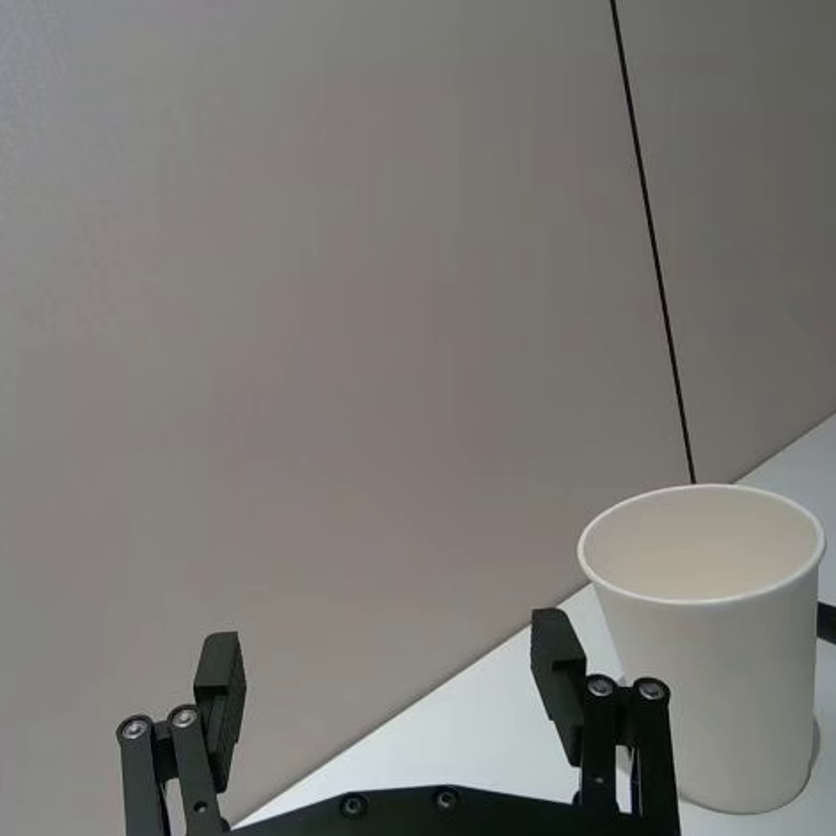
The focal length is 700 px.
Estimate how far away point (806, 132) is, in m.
0.503
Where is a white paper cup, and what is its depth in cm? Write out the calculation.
Location: (701, 572)
Edges: (687, 797), (705, 485)
Apparent span = sqrt((705 - 687)^2 + (797 - 485)^2) = 313 px
Actual span: about 13.3 cm
Depth = focal length * actual span / apparent span = 700 * 13.3 / 313 = 29.7 cm
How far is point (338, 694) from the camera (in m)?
0.375
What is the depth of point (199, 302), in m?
0.314
